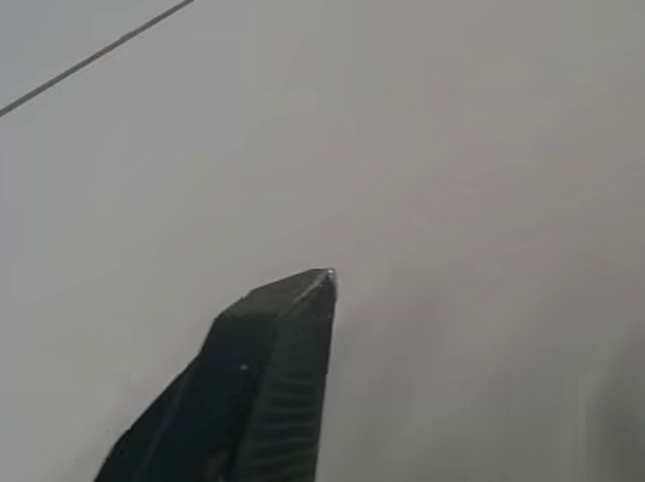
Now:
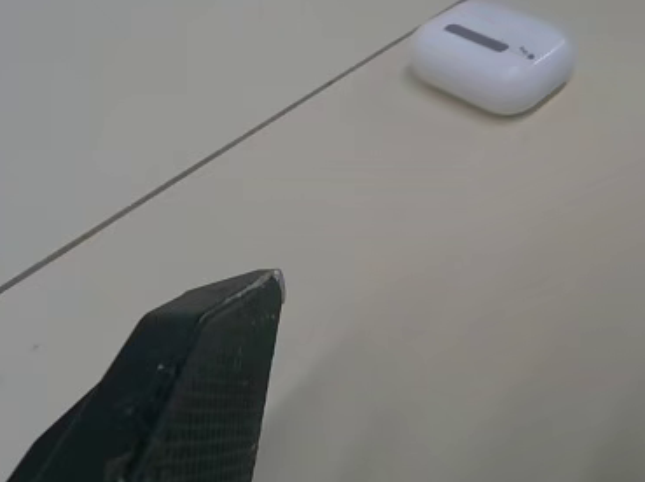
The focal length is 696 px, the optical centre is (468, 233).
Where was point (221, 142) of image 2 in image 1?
out of view
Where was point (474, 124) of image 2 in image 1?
out of view
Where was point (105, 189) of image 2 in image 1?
out of view
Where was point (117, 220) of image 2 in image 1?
[185, 9]
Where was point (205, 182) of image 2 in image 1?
out of view
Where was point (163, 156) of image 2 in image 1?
out of view
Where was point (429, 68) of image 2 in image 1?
out of view
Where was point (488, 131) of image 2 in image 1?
out of view
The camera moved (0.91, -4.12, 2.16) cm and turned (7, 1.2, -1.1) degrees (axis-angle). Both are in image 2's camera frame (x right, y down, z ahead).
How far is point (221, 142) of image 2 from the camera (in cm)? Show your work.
Same point in image 1: out of view, so can't triangulate
Depth by eye ≈ 22.0 cm
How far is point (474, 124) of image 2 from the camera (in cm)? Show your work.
Same point in image 1: out of view, so can't triangulate
Depth by eye ≈ 22.8 cm
